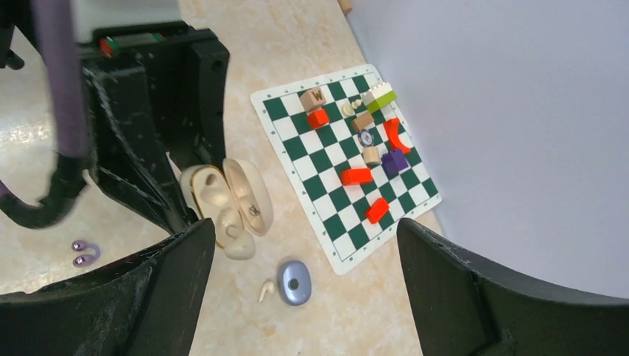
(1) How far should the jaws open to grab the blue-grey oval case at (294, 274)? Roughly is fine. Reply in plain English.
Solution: The blue-grey oval case at (294, 274) measures 0.05 metres across.
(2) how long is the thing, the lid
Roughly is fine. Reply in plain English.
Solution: The maximum extent of the lid is roughly 0.05 metres.
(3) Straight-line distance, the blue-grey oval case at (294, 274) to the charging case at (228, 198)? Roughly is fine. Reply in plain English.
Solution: The distance separating the blue-grey oval case at (294, 274) and the charging case at (228, 198) is roughly 0.29 metres.
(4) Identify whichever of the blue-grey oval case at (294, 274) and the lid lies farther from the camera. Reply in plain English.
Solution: Of the pair the blue-grey oval case at (294, 274) and the lid, the one farther out is the blue-grey oval case.
